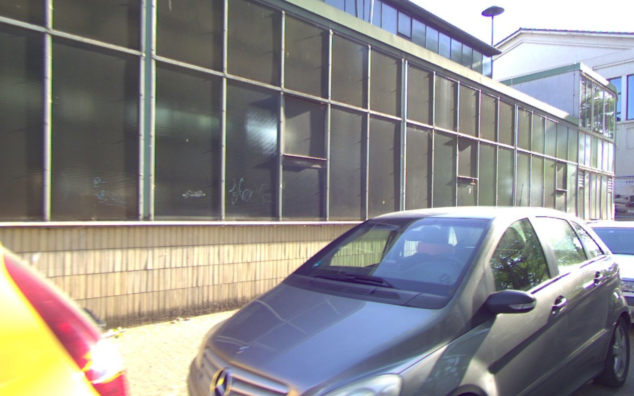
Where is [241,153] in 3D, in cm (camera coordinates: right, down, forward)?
(-105, -59, 591)

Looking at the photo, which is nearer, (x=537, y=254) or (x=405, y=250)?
(x=537, y=254)

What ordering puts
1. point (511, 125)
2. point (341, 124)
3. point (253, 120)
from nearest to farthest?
point (253, 120)
point (341, 124)
point (511, 125)

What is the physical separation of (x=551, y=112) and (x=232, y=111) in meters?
11.3

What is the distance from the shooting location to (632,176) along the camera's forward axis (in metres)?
26.6

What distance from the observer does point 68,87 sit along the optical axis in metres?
4.53

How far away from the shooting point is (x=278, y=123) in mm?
6342

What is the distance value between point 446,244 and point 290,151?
10.7 ft

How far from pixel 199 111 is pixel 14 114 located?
2008 millimetres

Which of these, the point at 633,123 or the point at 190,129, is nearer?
the point at 190,129

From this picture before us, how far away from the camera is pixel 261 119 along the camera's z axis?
6.21 m

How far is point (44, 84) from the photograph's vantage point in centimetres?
435

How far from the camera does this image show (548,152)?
13221 mm

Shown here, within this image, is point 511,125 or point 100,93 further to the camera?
point 511,125

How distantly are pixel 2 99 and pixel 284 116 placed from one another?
3.50 m

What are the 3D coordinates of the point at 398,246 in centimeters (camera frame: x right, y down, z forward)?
(79, 45, 414)

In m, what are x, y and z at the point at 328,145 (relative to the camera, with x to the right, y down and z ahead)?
(0.18, -0.83, 7.03)

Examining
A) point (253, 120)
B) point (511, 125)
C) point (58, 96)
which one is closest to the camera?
point (58, 96)

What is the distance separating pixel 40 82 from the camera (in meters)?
4.36

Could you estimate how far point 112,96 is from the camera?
15.9 feet

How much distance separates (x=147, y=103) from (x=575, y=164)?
15.0 metres

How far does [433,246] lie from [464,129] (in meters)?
6.59

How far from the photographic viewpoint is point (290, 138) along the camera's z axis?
21.5 feet
